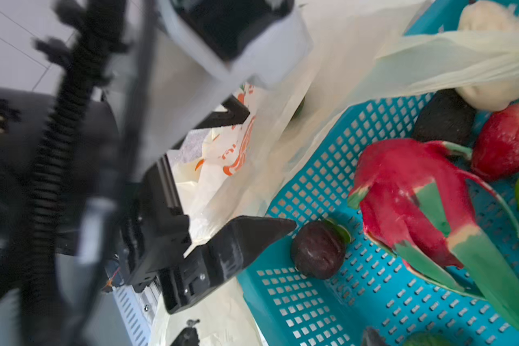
If I poke the left side of the black rough-skinned fruit seen at (317, 251), as seen in the image, does it move closer to the dragon fruit seen at (409, 192)?
A) no
B) yes
Answer: B) yes
If this photo were rotated 180 degrees, which would then sit nearer the top edge, the dragon fruit seen at (409, 192) or the black rough-skinned fruit seen at (317, 251)?
A) the dragon fruit
B) the black rough-skinned fruit
Answer: B) the black rough-skinned fruit
Hit the dragon fruit seen at (409, 192) sideways toward the nearest side edge of the frame. Which way is that, left or right?
A) right
B) left
Answer: A) right
